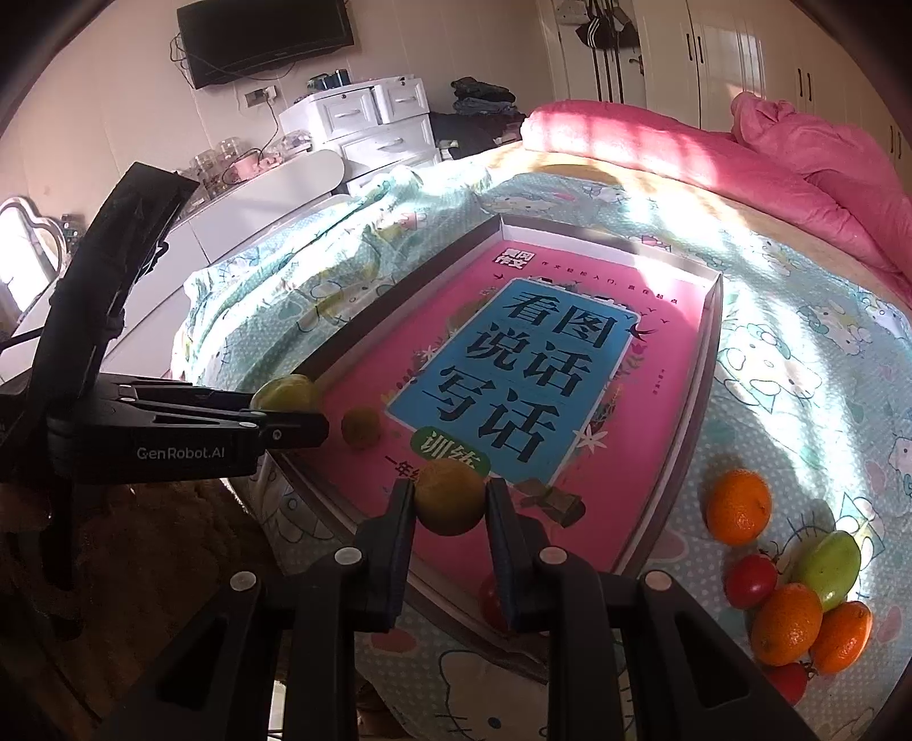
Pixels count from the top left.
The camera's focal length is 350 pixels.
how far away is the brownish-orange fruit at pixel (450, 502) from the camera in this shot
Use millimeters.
Around 107 mm.
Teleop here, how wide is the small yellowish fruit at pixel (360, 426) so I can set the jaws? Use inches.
Around 1 in.
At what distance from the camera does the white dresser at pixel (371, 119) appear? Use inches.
Around 41 in.
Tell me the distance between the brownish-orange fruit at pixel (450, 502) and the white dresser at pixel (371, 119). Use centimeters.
Around 153 cm.
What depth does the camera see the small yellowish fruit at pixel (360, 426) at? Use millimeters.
Around 194 mm.
